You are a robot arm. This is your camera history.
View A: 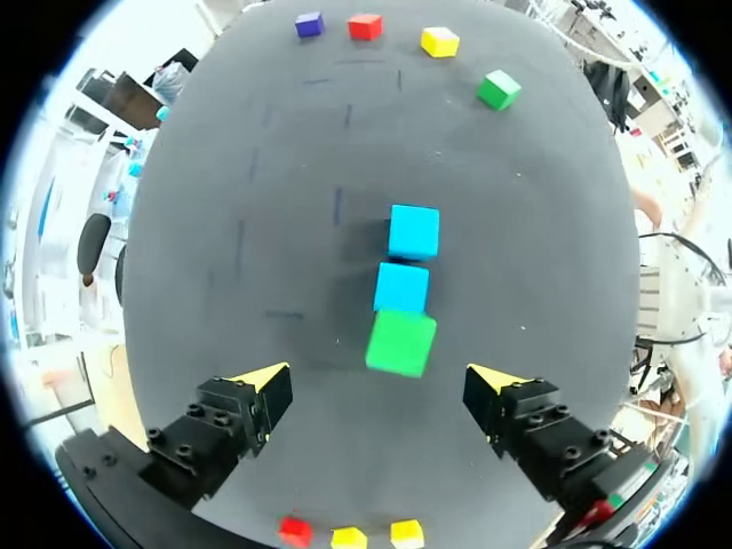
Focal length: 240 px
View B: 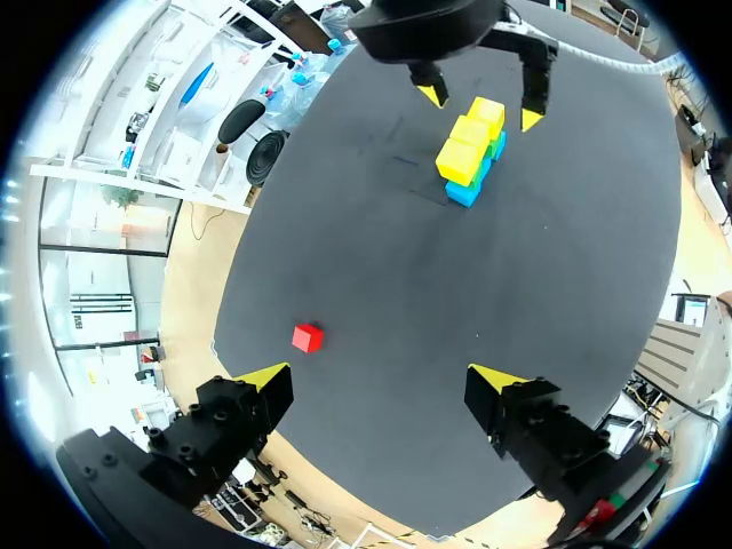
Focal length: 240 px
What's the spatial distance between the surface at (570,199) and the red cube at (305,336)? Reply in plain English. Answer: That's roughly 39.2 centimeters.
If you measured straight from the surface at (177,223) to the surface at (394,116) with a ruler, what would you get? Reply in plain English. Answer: Approximately 322.3 centimeters.
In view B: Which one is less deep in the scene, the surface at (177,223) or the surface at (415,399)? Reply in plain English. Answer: The surface at (415,399) is nearer.
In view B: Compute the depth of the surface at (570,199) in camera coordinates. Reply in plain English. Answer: Looks like 20.9 centimeters.
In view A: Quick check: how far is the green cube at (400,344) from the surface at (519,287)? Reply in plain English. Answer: That's roughly 12.4 centimeters.
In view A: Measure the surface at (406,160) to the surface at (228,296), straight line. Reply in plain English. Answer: Roughly 18.6 centimeters.
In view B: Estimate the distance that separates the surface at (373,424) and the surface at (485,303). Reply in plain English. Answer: Estimated: 22.9 centimeters.
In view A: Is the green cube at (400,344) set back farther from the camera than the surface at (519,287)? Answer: No.
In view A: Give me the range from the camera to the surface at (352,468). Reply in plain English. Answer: It's 16.9 centimeters away.
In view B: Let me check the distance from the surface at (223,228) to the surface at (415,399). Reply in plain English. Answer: I get 201.5 centimeters.
